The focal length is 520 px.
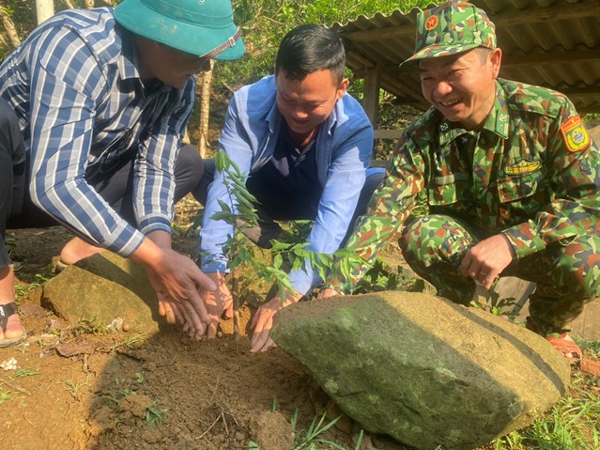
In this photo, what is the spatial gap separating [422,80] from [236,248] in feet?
3.66

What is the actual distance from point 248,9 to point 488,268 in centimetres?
850

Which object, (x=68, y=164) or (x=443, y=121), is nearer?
(x=68, y=164)

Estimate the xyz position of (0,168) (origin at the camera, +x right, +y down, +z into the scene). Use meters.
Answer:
(-1.21, -0.23, 2.09)

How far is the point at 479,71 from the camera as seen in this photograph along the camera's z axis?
7.17 ft

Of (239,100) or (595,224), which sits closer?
(595,224)

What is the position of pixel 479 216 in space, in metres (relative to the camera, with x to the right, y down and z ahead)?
(0.91, -0.04, 2.63)

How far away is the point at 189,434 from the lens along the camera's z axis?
5.33 ft

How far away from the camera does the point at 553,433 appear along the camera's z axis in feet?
6.04

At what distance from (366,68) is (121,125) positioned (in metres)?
4.88

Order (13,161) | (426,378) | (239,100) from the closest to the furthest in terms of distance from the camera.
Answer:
(426,378), (13,161), (239,100)

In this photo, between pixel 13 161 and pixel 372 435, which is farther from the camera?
pixel 13 161

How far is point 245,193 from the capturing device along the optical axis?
1.92 meters

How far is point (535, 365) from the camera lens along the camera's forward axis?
180cm

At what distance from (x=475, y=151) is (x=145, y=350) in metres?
1.71

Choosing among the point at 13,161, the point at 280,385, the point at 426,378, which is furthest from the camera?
the point at 13,161

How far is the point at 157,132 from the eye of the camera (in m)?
2.61

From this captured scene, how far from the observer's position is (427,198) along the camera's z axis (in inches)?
105

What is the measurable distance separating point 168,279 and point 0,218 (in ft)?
2.61

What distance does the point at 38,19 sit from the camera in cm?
581

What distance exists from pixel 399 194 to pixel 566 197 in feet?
2.38

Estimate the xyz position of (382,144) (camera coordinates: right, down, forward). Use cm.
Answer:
(173, -169, 1078)

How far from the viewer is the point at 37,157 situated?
193 centimetres
